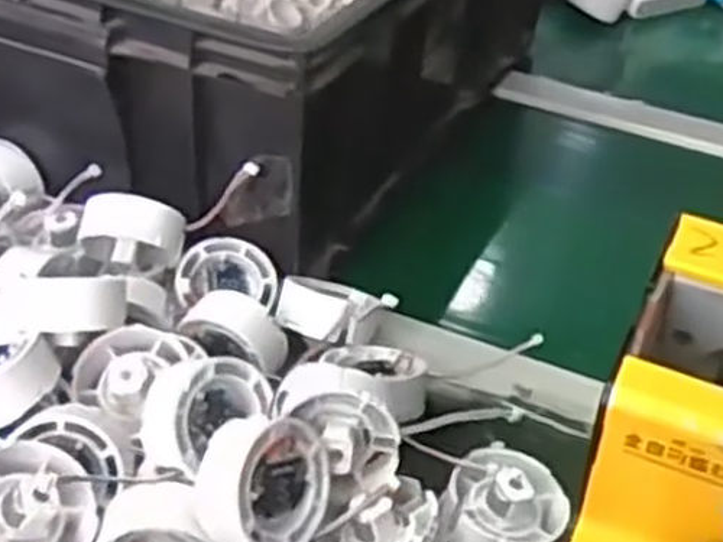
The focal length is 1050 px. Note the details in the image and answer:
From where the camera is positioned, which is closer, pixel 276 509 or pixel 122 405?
pixel 276 509

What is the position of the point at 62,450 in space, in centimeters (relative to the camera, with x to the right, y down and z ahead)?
(-12.5, 7.5, 45.6)

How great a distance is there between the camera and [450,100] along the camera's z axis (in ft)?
2.561

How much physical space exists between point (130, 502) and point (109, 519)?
0.038 ft

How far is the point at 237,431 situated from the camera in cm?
44.3

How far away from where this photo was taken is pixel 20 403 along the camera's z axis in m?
0.475

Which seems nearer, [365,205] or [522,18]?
[365,205]

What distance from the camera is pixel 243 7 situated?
0.764 meters

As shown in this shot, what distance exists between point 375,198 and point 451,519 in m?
0.275

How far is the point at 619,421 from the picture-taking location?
366 mm

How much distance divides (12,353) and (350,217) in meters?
0.247

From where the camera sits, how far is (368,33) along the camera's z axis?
1.852 ft

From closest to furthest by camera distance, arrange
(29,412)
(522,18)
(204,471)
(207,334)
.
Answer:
(204,471)
(29,412)
(207,334)
(522,18)

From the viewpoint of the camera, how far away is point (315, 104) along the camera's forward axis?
1.745ft

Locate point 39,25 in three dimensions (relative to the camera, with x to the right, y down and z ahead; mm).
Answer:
(-171, -131, 562)

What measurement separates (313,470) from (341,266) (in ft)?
0.766

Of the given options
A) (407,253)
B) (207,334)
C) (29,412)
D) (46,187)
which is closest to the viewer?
(29,412)

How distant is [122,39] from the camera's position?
0.550 m

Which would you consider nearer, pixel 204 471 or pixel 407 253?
pixel 204 471

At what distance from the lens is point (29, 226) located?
0.626 meters

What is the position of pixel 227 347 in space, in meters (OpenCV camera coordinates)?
(-0.066, 0.037, 0.529)

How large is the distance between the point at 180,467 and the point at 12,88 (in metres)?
0.322

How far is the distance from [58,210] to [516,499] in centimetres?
31.5
